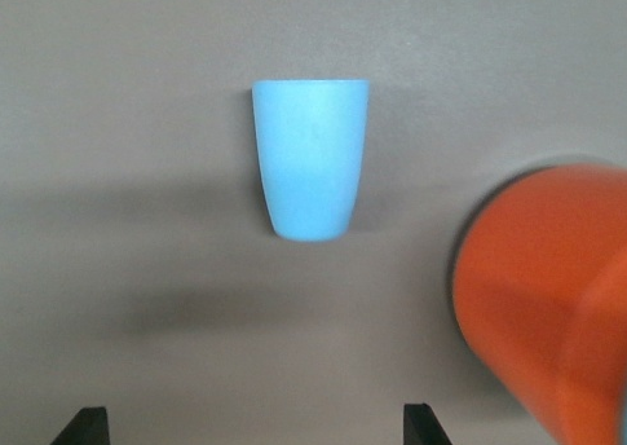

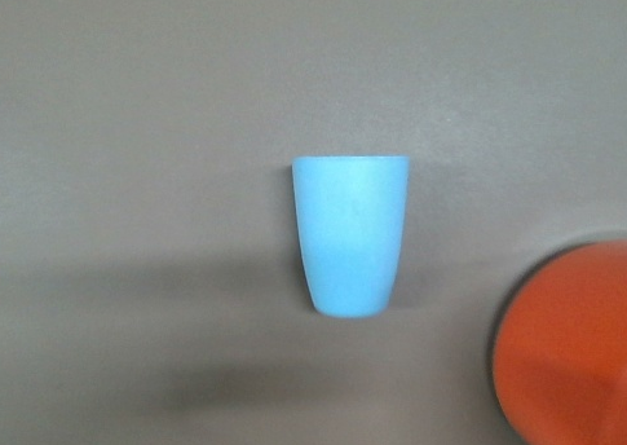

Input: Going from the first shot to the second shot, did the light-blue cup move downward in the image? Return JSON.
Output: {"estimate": "yes"}
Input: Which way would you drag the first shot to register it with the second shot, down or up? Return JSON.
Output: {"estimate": "down"}
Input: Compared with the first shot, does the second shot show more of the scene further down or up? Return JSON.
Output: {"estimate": "up"}
